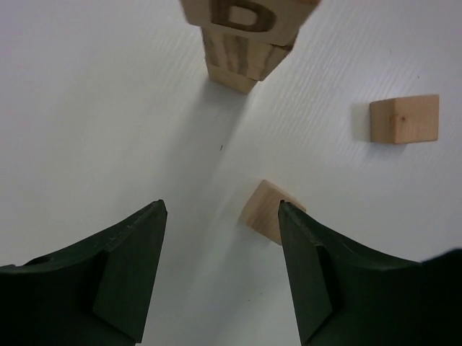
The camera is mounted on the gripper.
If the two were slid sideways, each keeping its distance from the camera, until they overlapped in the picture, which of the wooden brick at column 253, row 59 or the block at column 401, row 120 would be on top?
the wooden brick

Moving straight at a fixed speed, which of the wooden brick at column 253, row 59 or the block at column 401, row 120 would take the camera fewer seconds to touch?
the wooden brick

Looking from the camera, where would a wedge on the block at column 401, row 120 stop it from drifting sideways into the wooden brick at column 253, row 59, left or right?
left

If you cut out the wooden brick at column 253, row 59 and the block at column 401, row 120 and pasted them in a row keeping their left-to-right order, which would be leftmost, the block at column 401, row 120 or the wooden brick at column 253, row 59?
the wooden brick

